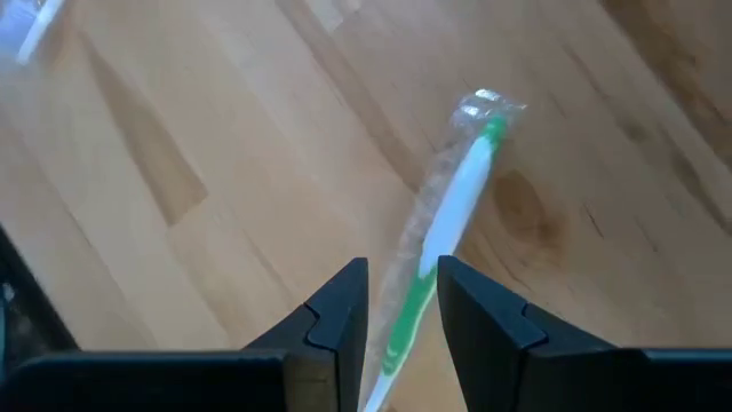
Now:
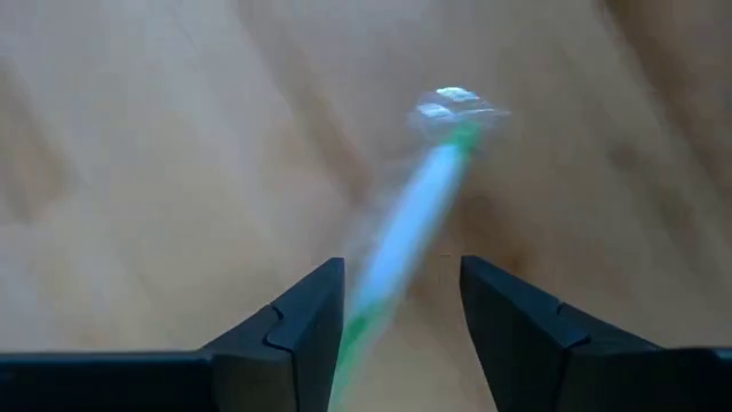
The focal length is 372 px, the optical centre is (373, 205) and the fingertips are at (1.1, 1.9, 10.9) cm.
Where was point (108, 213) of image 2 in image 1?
[232, 214]
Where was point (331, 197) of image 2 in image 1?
[394, 190]
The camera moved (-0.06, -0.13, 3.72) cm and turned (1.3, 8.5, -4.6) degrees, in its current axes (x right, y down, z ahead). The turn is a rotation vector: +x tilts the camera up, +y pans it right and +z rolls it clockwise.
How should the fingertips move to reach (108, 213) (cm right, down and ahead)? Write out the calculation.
Same point in image 1: (232, 214)
Lens distortion: small
With the camera's turn undone = (232, 214) rotated by (-1.3, -8.5, 4.6) degrees = (164, 209)
Disparity in x = 164 − 108 = 56 px
Pixels from centre = 164 − 373 = -209 px
Depth = (focal length × move right − pixels from centre × move ahead) / disparity = (372 × (-0.06) − (-209) × 3.72) / 56 = (-22.32 − (-777.48)) / 56 = 755.16 / 56 = 13.5 cm
Right of the camera ≈ -9.8 cm
Down from the camera ≈ 0.3 cm
Offset = (right, down, depth) − fingertips = (-9.8, 0.3, 13.5) − (1.1, 1.9, 10.9) = (-10.9, -1.6, 2.6) cm
Is that point where the fingertips would close? no
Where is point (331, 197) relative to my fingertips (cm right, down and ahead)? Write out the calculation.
Same point in image 1: (394, 190)
Lens distortion: small
With the camera's turn undone = (394, 190) rotated by (-1.3, -8.5, 4.6) degrees = (340, 198)
Disparity in x = 340 − 331 = 9 px, too small to triangulate
Depth by eye ≈ 12.6 cm
Right of the camera = (x − centre x) × depth / focal length = (331 − 373) × 12.6 / 372 = -1.4 cm
Down from the camera = (y − centre y) × depth / focal length = (197 − 205) × 12.6 / 372 = -0.3 cm
Offset = (right, down, depth) − fingertips = (-1.4, -0.3, 12.6) − (1.1, 1.9, 10.9) = (-2.5, -2.2, 1.7) cm
Is that point where the fingertips would close? no
